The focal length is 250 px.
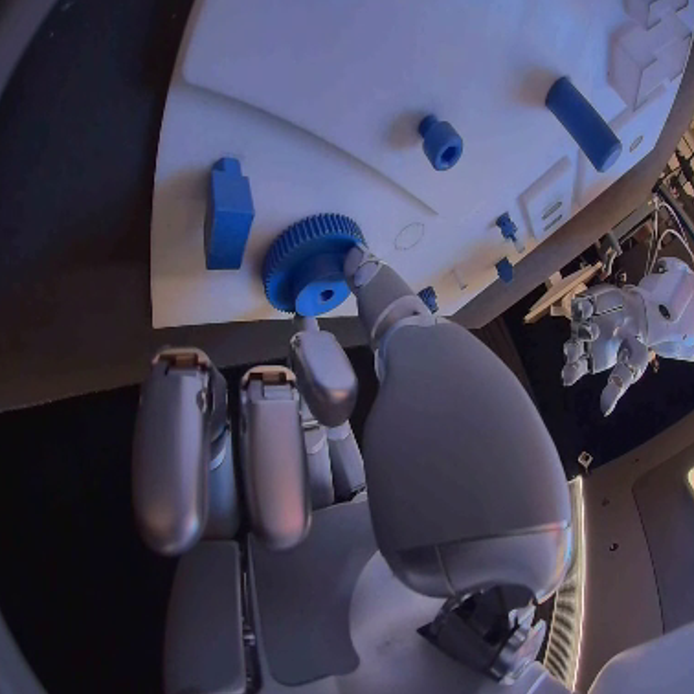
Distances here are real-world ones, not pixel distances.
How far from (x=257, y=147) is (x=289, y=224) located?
38mm

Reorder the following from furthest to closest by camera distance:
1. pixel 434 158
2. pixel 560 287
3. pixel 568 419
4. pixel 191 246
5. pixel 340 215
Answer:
pixel 568 419, pixel 560 287, pixel 340 215, pixel 191 246, pixel 434 158

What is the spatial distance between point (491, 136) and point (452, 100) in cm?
3.4

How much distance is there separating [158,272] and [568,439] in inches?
122.33

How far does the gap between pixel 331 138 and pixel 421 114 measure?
33 millimetres

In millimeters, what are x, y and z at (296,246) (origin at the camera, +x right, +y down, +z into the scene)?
(-24, -37, 110)

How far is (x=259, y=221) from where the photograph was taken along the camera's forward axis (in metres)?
0.100

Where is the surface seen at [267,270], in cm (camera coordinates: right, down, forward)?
(-4.0, -3.1, 12.0)

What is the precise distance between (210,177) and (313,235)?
49 mm

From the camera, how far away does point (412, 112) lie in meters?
0.070

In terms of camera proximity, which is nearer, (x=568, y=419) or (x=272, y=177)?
(x=272, y=177)

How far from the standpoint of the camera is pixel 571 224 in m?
0.256

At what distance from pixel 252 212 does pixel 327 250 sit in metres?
0.057

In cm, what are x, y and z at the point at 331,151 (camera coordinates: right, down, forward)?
(-0.7, -6.1, 8.6)

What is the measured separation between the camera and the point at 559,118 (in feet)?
0.219

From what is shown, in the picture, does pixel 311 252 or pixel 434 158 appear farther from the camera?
pixel 311 252

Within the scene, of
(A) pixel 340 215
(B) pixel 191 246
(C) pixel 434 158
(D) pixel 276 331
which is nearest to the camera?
(C) pixel 434 158

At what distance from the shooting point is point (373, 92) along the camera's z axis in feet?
0.198

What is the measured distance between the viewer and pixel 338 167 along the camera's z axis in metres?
0.094

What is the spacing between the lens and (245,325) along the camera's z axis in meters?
0.173

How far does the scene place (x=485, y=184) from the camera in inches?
4.61

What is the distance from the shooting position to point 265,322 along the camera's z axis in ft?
0.593

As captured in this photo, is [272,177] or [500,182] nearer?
[272,177]
